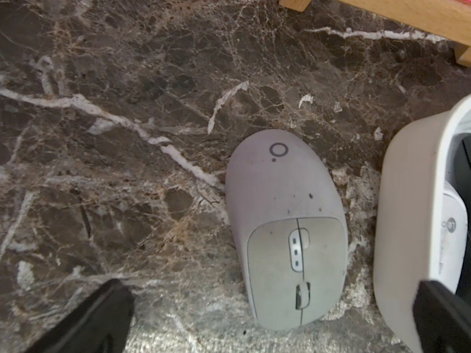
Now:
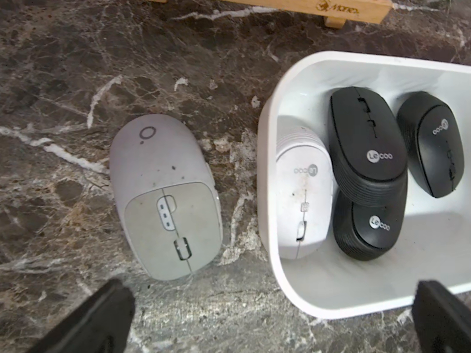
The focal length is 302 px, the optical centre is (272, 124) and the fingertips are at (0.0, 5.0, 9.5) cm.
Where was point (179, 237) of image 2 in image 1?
[303, 280]
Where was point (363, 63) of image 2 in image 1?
out of view
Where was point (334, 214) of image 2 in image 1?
[460, 282]
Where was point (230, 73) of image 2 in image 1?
[356, 98]
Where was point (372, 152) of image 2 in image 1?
out of view
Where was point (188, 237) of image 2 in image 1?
[312, 283]
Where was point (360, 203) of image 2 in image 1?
out of view
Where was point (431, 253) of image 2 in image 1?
out of view
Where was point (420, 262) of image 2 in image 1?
out of view
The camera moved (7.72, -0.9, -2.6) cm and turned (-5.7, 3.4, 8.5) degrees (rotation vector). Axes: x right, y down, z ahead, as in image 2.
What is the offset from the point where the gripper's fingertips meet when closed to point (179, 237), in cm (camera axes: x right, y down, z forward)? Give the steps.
Same point in image 1: (303, 280)
Lens distortion: small
Without the rotation = (303, 280) rotated by (5.7, -3.4, -8.5) degrees = (303, 238)
Disparity in x = 303 - 179 = 124 px
Pixels from centre = 303 - 272 = 31 px
Depth = (focal length · move right - pixels from centre · move ahead) / disparity = (302 · 7.72 - 31 · (-2.6)) / 124 = (2331.44 - (-80.6)) / 124 = 2412.04 / 124 = 19.5 cm
Right of the camera ≈ -6.0 cm
Down from the camera ≈ 6.8 cm
Offset = (right, down, depth) - fingertips = (-6.0, 6.8, 19.5) - (0.0, 5.0, 9.5) = (-6.0, 1.8, 10.0) cm
If I closed now, would that point be between the fingertips? no
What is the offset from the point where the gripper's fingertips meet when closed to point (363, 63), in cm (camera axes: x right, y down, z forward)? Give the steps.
Same point in image 1: out of view, so can't triangulate
Estimated depth ≈ 21.4 cm
Right of the camera ≈ 6.5 cm
Down from the camera ≈ -4.1 cm
Offset = (right, down, depth) - fingertips = (6.5, -4.1, 21.4) - (0.0, 5.0, 9.5) = (6.5, -9.1, 11.9) cm
If I closed now, would that point be between the fingertips? no
